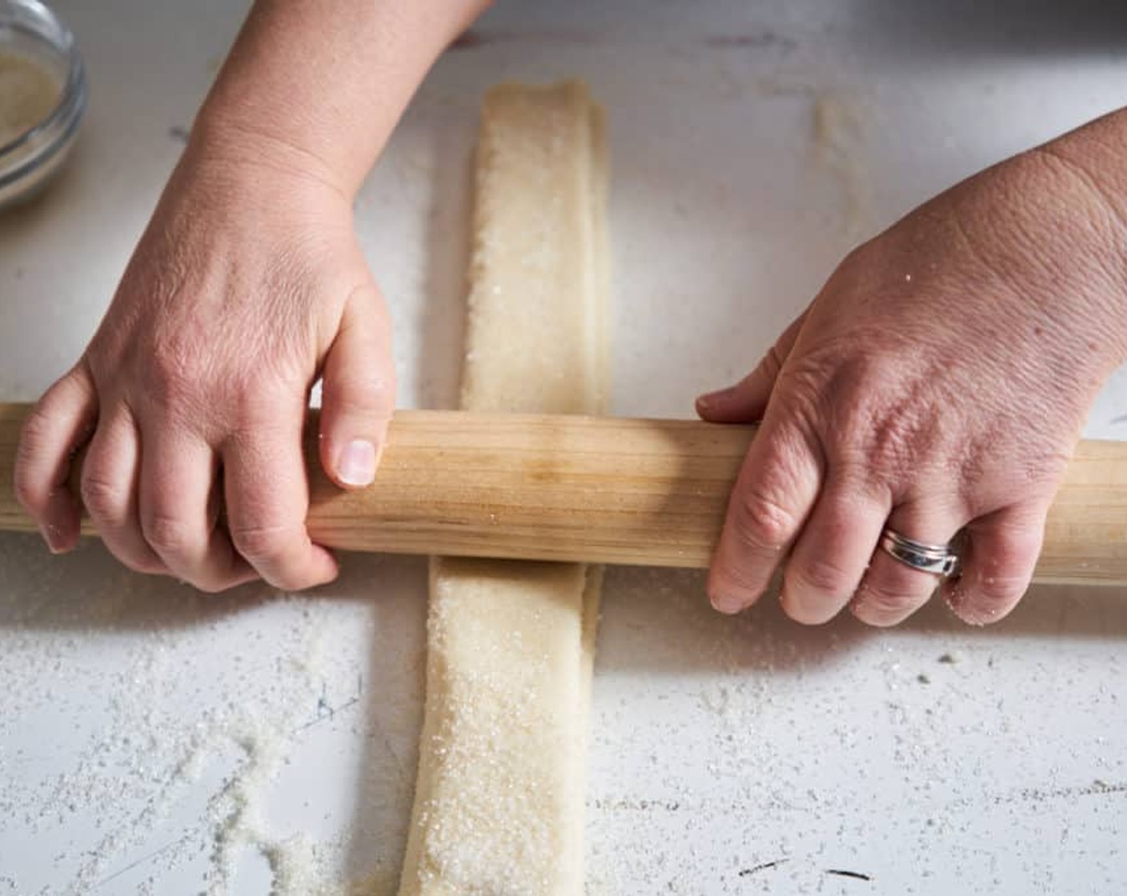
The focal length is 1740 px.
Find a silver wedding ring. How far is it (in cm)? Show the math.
Pixel: (920, 554)
Edge pixels: (880, 540), (958, 567)
Size in the image = √((958 − 880)² + (567 − 540)²) = 83 px
Actual size ≈ 2.0 cm
Distance = focal length × actual size / size in the image = 1740 × 2.0 / 83 = 41.9 cm
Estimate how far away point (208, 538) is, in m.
0.45
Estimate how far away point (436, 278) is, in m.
0.54
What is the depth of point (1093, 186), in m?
0.42
